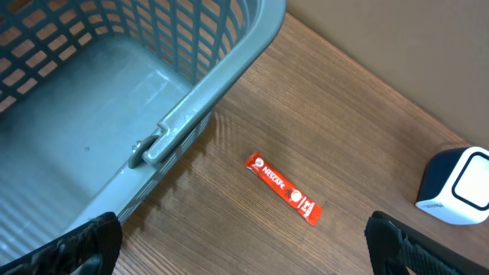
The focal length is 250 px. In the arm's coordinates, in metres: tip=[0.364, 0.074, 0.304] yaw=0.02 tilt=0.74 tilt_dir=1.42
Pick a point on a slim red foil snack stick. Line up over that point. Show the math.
Slim red foil snack stick: pixel (309, 210)
Spot straight below the gripper: (213, 211)
Offset right in the picture ≈ 0.162 m
Offset up in the picture ≈ 0.002 m
Picture right, in the arm's axes = (cos(yaw), sin(yaw)) = (cos(0.02), sin(0.02)) = (1.000, 0.020)
Picture up, in the arm's axes = (-sin(yaw), cos(yaw)) = (-0.020, 1.000)
Move = offset right * picture right + offset up * picture up = 0.162 * (1.000, 0.020) + 0.002 * (-0.020, 1.000) = (0.162, 0.005) m
New position = tip + move = (0.364, 0.074) + (0.162, 0.005) = (0.526, 0.079) m
Length of the move = sqrt(0.162^2 + 0.005^2) = 0.162 m
Already lined up (within 0.02 m)? 0.162 >= 0.02, so no
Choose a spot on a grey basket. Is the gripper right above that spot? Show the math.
Grey basket: pixel (170, 50)
Spot straight below the gripper: (213, 211)
Offset right in the picture ≈ -0.076 m
Offset up in the picture ≈ 0.235 m
Picture right, in the arm's axes = (cos(yaw), sin(yaw)) = (cos(0.02), sin(0.02)) = (1.000, 0.020)
Picture up, in the arm's axes = (-sin(yaw), cos(yaw)) = (-0.020, 1.000)
Move = offset right * picture right + offset up * picture up = -0.076 * (1.000, 0.020) + 0.235 * (-0.020, 1.000) = (-0.081, 0.233) m
New position = tip + move = (0.364, 0.074) + (-0.081, 0.233) = (0.283, 0.307) m
Length of the move = sqrt((-0.081)^2 + 0.233^2) = 0.247 m
Lined up (within 0.02 m)? 0.247 >= 0.02, so no
